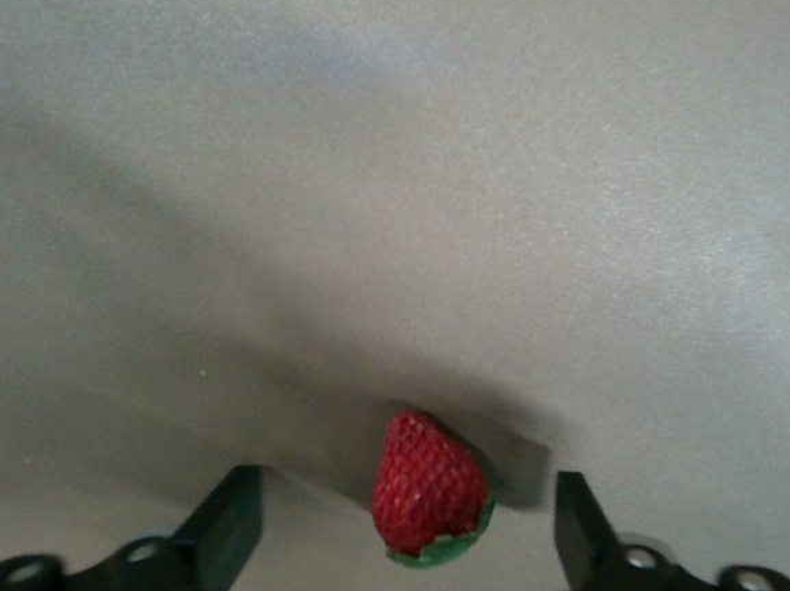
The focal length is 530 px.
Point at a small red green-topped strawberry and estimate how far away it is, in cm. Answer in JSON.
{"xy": [433, 502], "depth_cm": 12.3}
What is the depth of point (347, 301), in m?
0.134
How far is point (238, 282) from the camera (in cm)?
13.1
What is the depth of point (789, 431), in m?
0.154
